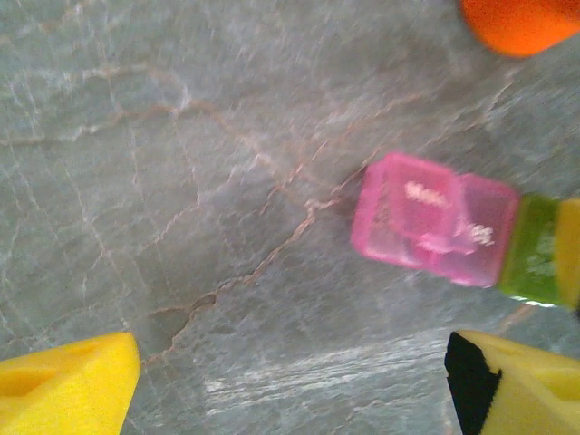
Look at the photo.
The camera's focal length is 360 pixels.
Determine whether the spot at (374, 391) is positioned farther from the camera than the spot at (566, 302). Yes.
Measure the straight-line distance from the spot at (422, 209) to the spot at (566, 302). 5.9 cm.
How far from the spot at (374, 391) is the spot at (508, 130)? 13.0 cm.
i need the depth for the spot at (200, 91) 14.3 cm.
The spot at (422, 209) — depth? 13.0 cm.
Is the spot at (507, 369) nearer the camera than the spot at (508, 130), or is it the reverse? The spot at (507, 369).
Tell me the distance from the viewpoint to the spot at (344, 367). 15.3 cm.
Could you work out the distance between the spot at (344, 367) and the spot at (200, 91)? 13.0 cm.
